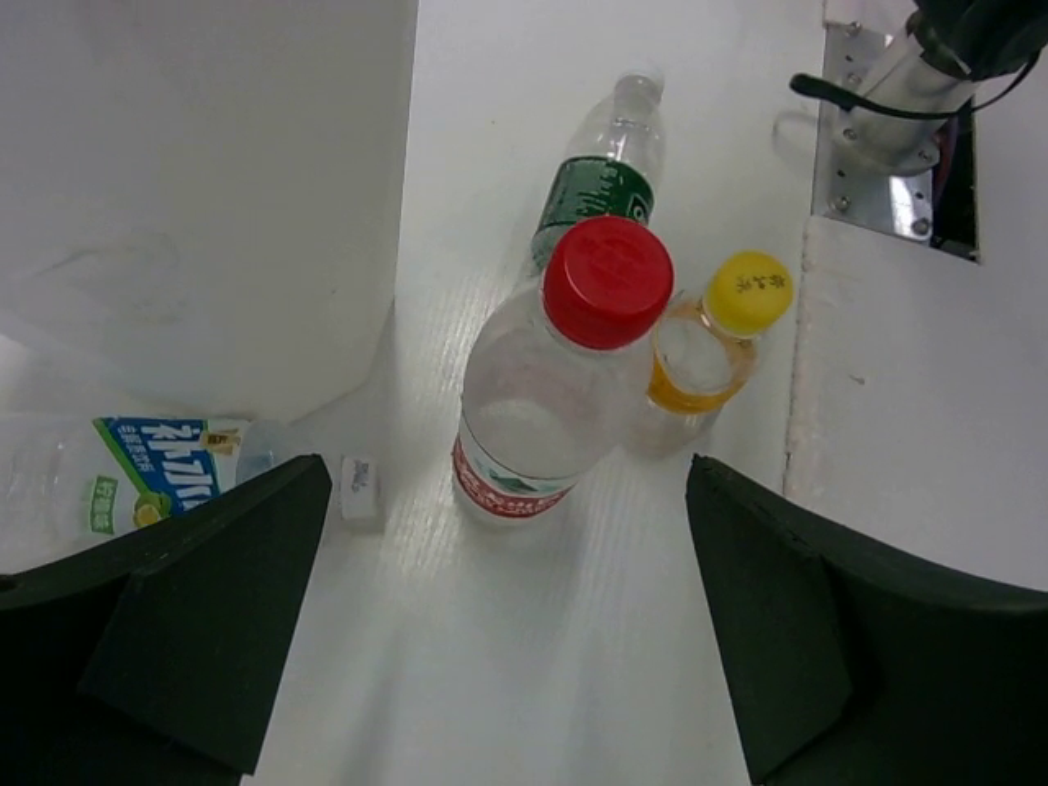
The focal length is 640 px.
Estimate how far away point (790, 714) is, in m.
0.092
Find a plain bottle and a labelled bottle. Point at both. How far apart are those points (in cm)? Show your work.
Plain bottle: pixel (609, 176), depth ~ 37.3 cm
Labelled bottle: pixel (559, 369), depth ~ 18.8 cm
Offset in the image plane ~ 12.6 cm
Depth offset = 37.3 - 18.8 = 18.5 cm
Total distance = sqrt(offset in the image plane**2 + depth offset**2) = sqrt(12.6**2 + 18.5**2) = 22.4 cm
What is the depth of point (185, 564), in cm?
9.1
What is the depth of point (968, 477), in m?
0.396
